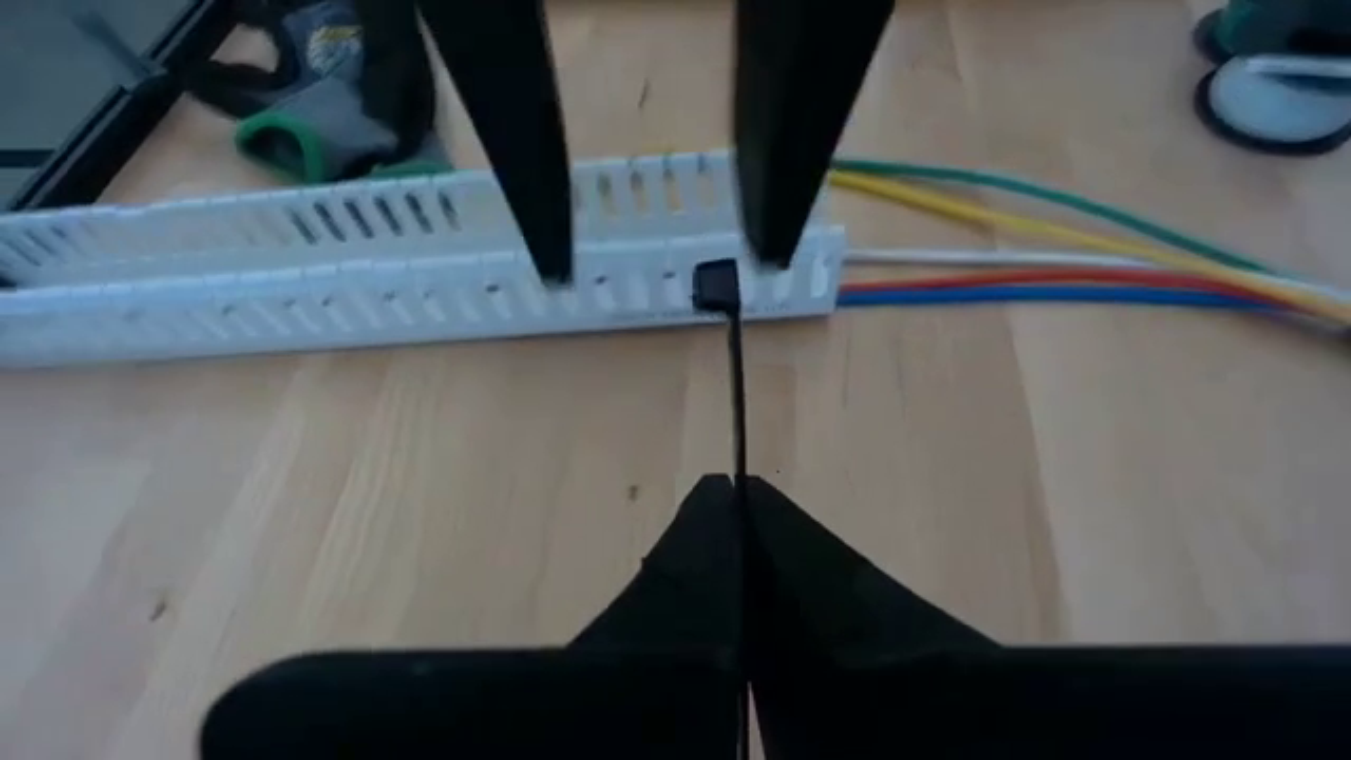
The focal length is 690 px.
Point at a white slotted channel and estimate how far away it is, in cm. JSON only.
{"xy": [381, 267], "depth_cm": 26.1}
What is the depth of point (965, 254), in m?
0.293
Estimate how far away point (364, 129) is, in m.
0.335
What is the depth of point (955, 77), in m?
0.362
